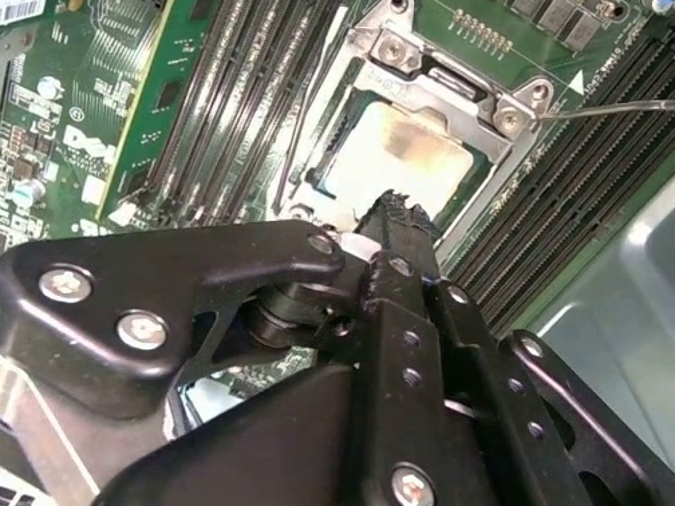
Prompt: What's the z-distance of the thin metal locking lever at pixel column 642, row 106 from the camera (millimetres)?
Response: Roughly 175 millimetres from the viewpoint.

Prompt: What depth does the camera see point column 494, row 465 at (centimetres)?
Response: Looks like 8 centimetres.

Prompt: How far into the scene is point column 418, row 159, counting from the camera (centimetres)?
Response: Around 19 centimetres.

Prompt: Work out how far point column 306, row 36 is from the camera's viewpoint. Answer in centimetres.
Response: 17 centimetres or so.

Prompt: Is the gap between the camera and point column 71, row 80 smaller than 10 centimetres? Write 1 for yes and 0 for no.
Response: 0

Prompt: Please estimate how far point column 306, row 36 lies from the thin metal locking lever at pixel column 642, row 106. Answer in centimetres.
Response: 12 centimetres

